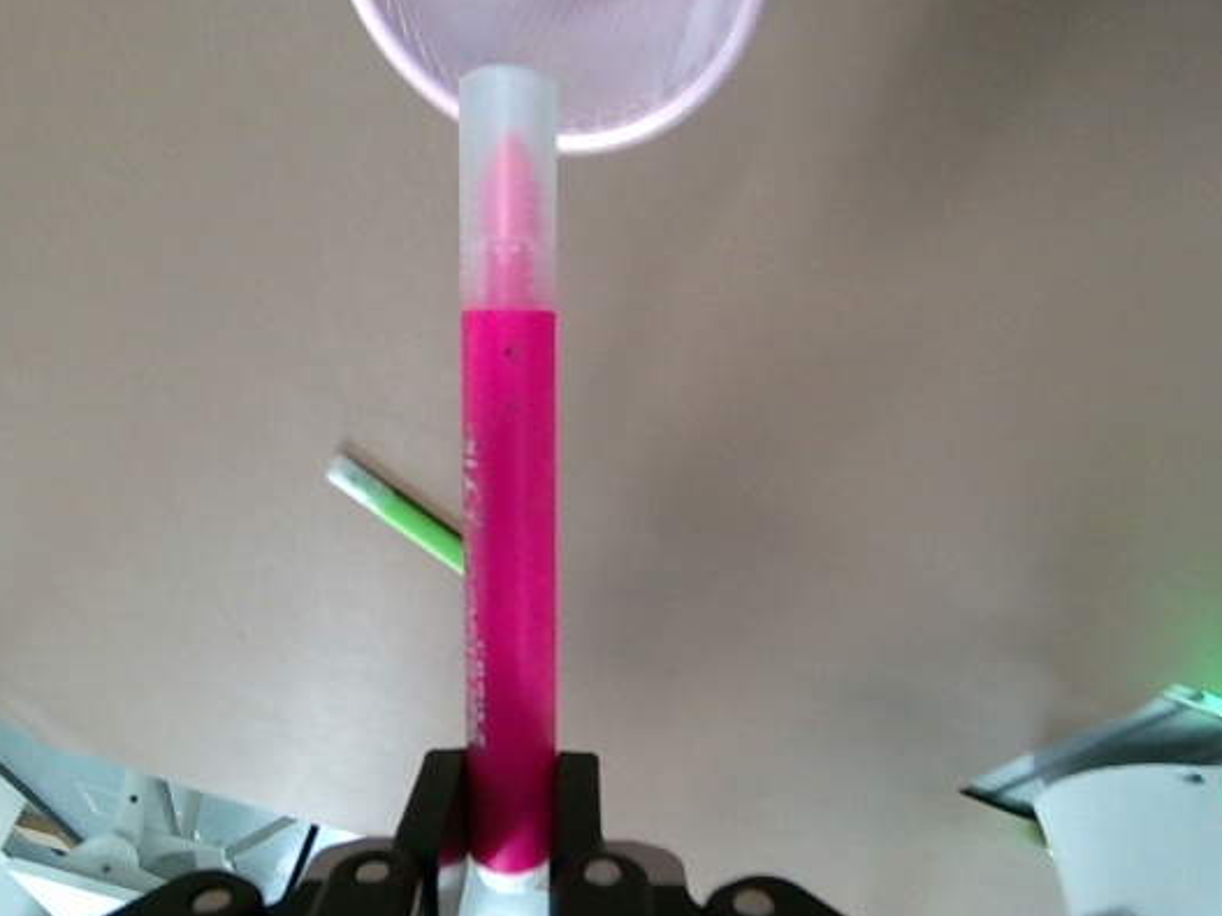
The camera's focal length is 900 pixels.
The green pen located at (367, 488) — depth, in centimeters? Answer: The depth is 48.3 cm.
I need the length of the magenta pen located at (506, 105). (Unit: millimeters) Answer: Estimated 125 mm.
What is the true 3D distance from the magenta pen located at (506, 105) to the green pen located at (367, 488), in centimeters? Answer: Just about 37.4 cm.
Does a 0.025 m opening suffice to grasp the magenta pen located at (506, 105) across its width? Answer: Yes
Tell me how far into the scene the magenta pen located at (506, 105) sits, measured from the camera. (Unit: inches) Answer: Somewhere near 5.1 in.
